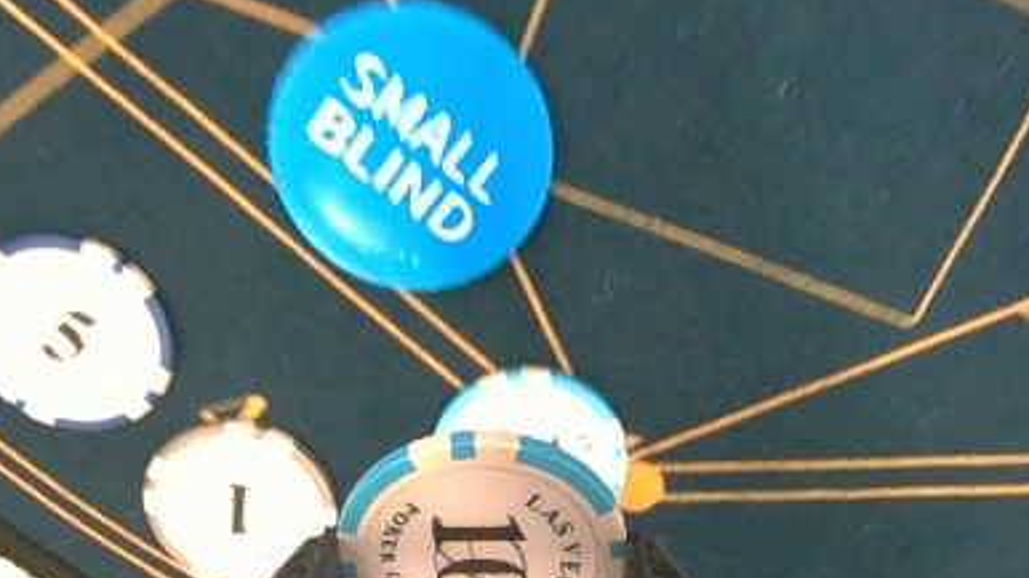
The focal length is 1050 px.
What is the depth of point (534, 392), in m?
0.207
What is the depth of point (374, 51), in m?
0.177
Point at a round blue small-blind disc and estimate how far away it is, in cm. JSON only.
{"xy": [406, 113], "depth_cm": 18.1}
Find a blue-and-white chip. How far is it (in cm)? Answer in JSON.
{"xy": [542, 403], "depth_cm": 20.8}
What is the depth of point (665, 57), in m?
0.182
